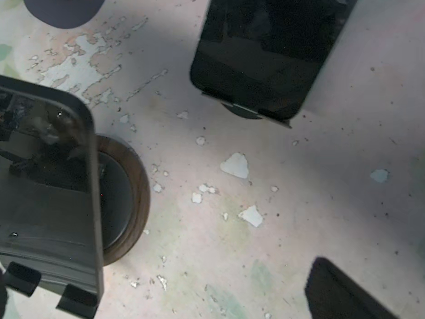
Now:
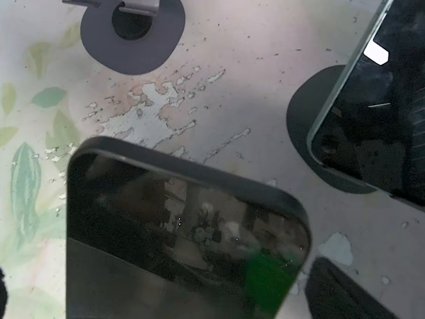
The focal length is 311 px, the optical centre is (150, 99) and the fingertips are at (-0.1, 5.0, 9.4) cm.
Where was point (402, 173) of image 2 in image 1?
[267, 94]
